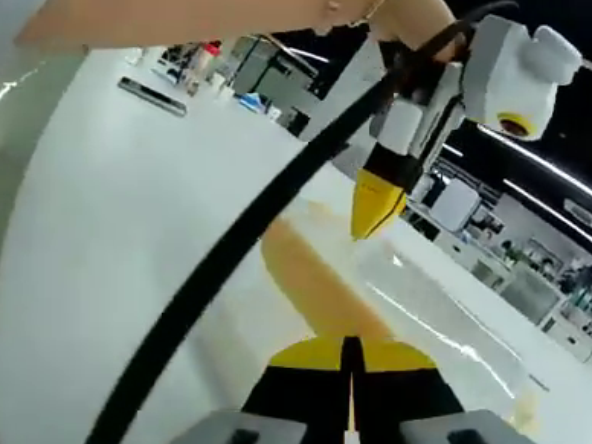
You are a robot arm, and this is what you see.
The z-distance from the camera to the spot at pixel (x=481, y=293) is 741 millimetres.
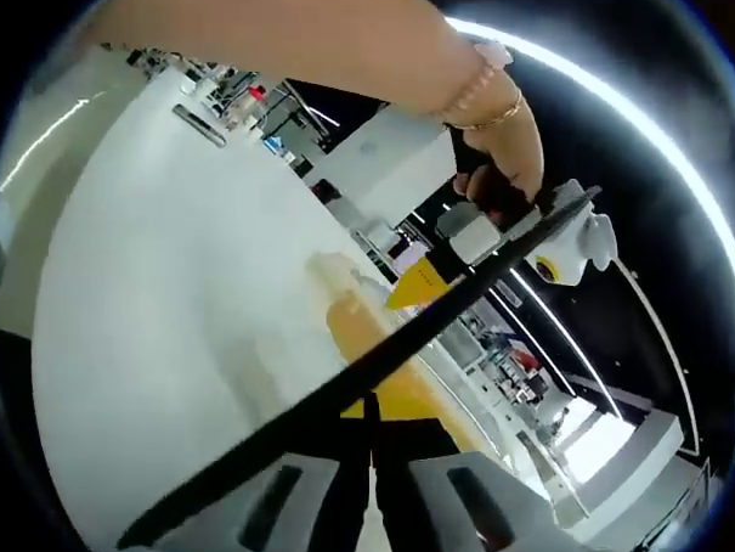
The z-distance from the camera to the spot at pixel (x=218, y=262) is 187 millimetres.
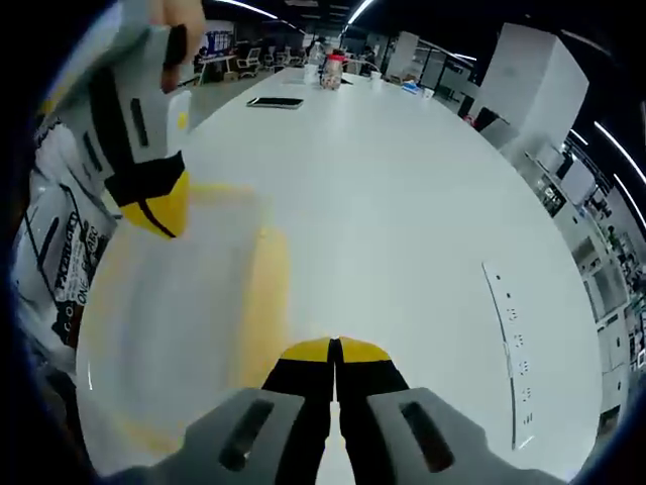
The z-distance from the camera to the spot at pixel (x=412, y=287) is 218 millimetres.
